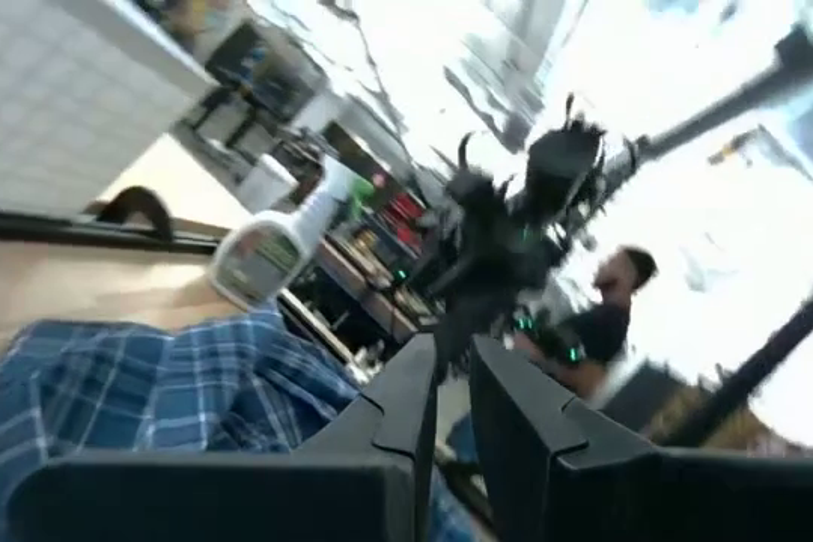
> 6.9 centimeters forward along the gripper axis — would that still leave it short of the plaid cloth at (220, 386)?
yes
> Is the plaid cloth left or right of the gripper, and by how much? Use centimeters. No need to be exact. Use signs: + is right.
-13
